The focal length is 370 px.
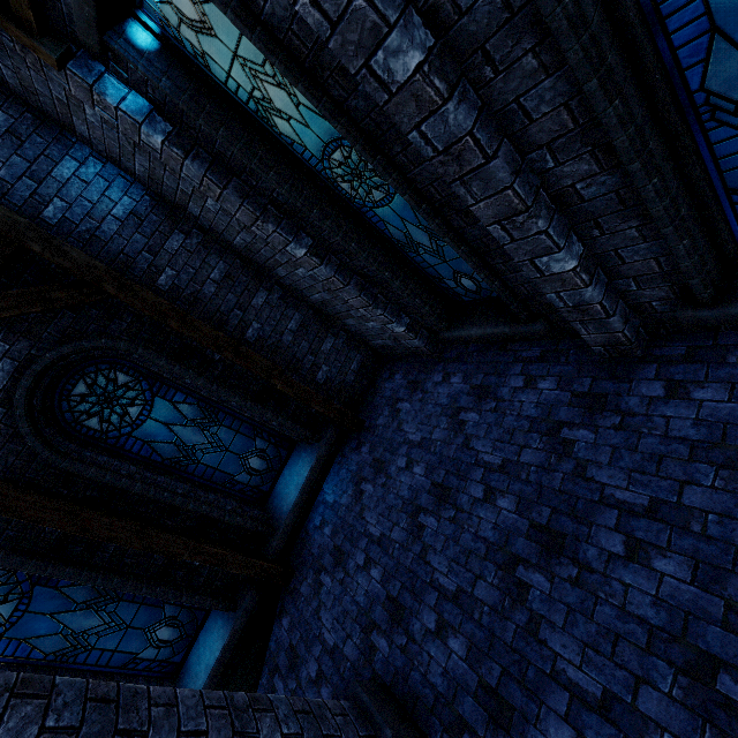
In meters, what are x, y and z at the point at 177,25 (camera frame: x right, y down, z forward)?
(-1.70, -3.03, 3.26)

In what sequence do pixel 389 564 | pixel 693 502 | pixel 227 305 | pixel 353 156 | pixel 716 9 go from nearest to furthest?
pixel 716 9 < pixel 693 502 < pixel 353 156 < pixel 389 564 < pixel 227 305

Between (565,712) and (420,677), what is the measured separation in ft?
4.93

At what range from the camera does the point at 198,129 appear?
4.04 m

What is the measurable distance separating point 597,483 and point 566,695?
5.65 feet

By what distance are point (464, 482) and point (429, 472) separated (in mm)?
634

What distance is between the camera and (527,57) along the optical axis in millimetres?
2139

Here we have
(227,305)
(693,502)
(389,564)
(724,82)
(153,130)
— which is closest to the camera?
(724,82)

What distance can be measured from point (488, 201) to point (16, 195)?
229 inches

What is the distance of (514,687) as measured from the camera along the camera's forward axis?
3.20 meters

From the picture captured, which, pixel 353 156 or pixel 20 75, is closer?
pixel 353 156

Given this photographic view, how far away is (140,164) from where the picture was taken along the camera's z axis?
4.89m

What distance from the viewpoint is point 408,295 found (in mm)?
5129

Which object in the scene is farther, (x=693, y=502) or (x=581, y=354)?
(x=581, y=354)

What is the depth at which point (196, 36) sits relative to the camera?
10.7 ft

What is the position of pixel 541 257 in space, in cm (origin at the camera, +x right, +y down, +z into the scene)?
(147, -95, 314)

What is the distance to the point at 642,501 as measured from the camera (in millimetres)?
3186

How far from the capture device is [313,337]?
6922 mm

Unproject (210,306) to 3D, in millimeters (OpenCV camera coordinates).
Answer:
(-2561, -1015, 5961)

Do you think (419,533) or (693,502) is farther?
(419,533)

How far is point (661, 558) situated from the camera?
9.54 ft

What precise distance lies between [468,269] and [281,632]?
615 centimetres

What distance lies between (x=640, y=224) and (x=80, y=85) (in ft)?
17.8
